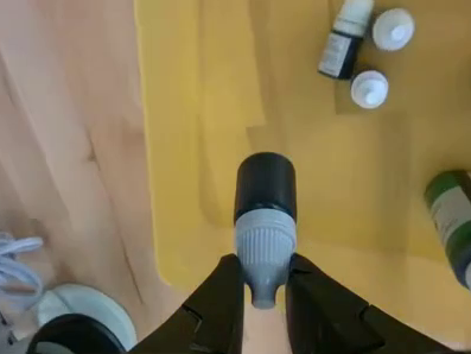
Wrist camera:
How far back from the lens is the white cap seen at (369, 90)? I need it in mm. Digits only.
186
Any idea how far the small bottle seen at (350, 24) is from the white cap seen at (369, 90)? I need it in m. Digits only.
0.038
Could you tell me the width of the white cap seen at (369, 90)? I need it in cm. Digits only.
1.7
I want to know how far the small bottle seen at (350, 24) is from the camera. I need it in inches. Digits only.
7.6
